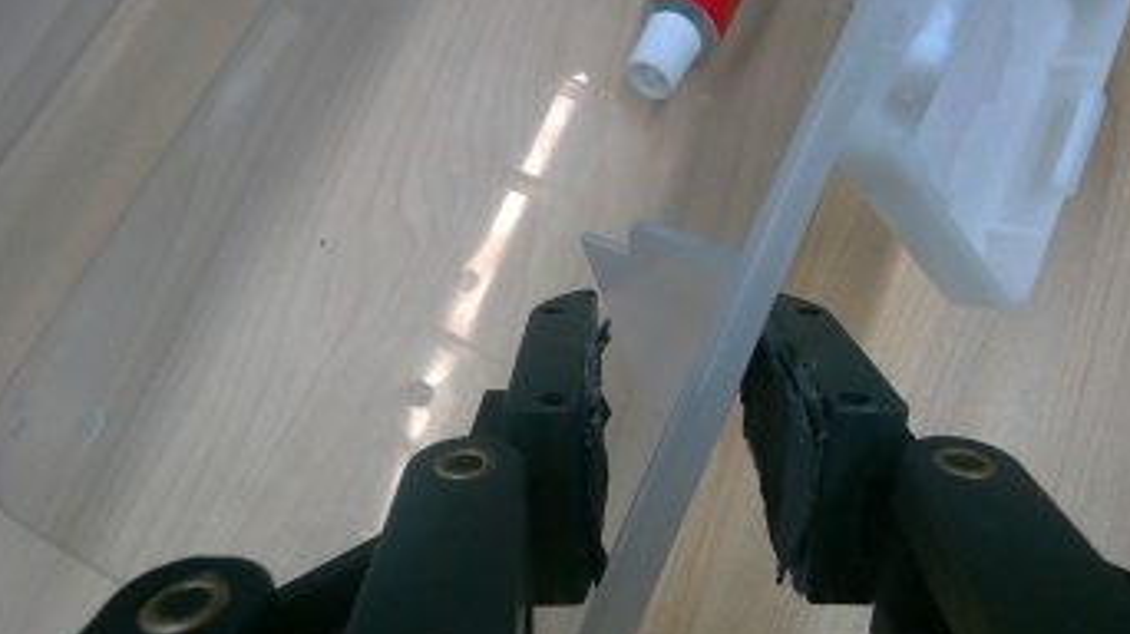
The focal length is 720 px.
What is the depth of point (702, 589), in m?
0.159
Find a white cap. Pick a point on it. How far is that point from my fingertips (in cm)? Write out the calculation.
Where the fingertips would meet: pixel (688, 376), depth ≈ 11.2 cm
White cap: pixel (669, 41), depth ≈ 17.5 cm
Forward = object depth − fingertip depth = 17.5 − 11.2 = 6.3 cm
Right of the fingertips ≈ 0.1 cm
Down from the fingertips ≈ -8.1 cm
Total distance = √(forward² + right² + down²) = √(6.3² + 0.1² + (-8.1)²) = 10.3 cm
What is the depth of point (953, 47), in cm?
8.0
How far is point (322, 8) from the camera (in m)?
0.215
